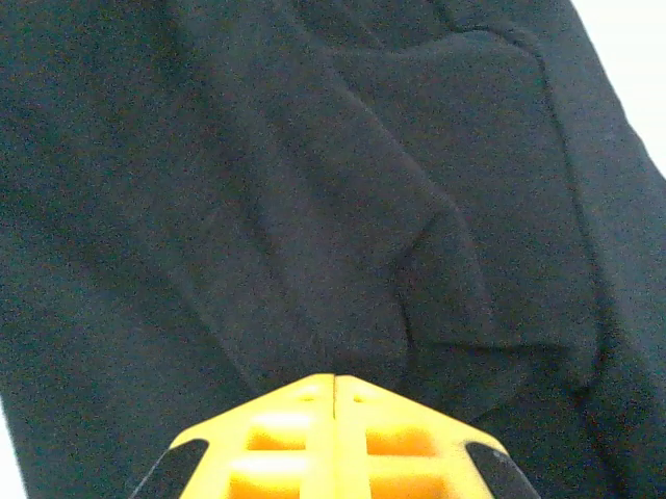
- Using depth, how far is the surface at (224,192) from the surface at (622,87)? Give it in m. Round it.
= 0.21
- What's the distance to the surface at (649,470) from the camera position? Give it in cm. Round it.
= 13
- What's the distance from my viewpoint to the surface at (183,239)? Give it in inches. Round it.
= 5
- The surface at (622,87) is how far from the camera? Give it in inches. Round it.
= 8
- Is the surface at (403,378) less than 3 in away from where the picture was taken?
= Nope.
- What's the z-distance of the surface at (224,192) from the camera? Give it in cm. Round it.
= 14
